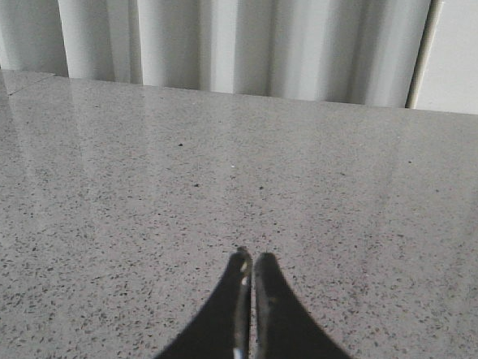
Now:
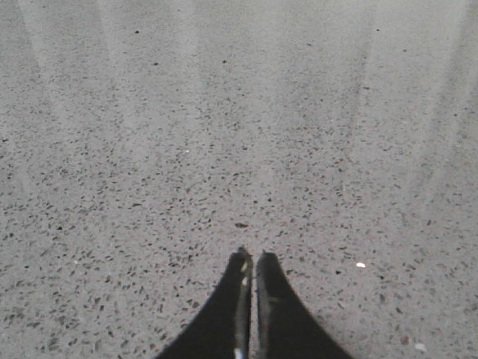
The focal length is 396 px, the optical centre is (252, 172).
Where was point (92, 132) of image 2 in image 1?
[133, 265]
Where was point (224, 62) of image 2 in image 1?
[261, 186]
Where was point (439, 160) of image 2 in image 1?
[477, 336]
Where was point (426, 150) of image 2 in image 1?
[464, 321]
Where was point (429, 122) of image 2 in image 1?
[465, 283]
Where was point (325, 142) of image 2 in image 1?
[360, 299]
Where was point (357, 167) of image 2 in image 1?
[394, 338]
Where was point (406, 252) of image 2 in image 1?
out of view
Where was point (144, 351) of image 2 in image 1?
out of view
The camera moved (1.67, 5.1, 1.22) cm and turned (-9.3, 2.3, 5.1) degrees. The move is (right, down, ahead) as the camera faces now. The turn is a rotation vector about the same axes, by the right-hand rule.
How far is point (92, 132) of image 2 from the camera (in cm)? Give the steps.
Same point in image 1: (133, 265)
Lens distortion: small
Corrected for the turn = (133, 265) rotated by (9.3, -2.3, -5.1) degrees = (125, 211)
Shift in y = 211 − 132 = 79 px
Pixels from centre = 211 − 172 = 39 px
Depth = (focal length × move down − pixels from centre × move ahead) / shift = (396 × 5.1 − 39 × 1.22) / 79 = (2019.6 − 47.58) / 79 = 1972.02 / 79 = 25.0 cm
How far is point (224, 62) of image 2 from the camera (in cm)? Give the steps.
Same point in image 1: (261, 186)
Lens distortion: small
Corrected for the turn = (261, 186) rotated by (9.3, -2.3, -5.1) degrees = (243, 121)
Shift in y = 121 − 62 = 59 px
Pixels from centre = 121 − 172 = -51 px
Depth = (focal length × move down − pixels from centre × move ahead) / shift = (396 × 5.1 − (-51) × 1.22) / 59 = (2019.6 − (-62.22)) / 59 = 2081.82 / 59 = 35.3 cm
